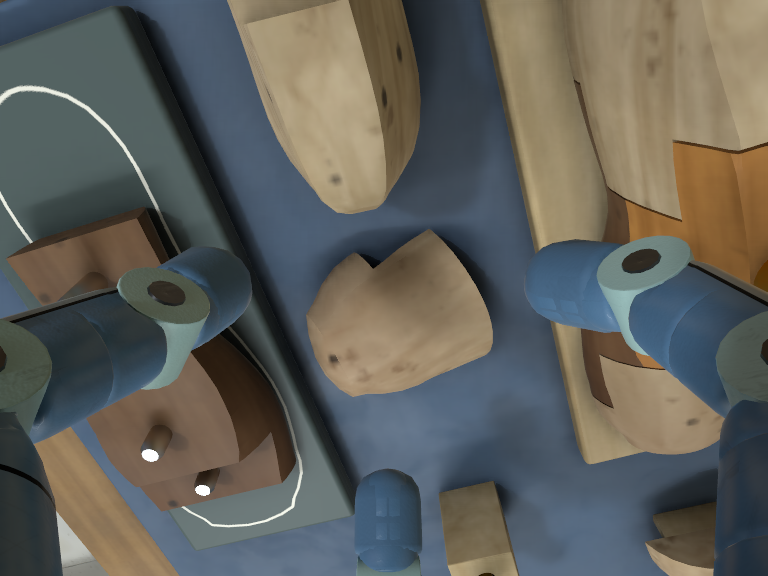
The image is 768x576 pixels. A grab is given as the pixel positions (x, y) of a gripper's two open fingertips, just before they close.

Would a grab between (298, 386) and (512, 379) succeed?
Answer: No

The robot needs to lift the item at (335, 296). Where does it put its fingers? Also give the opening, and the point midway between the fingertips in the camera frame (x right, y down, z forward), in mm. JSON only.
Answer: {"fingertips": [[286, 322], [515, 305]], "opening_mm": 90, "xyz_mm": [6, 10, 217]}

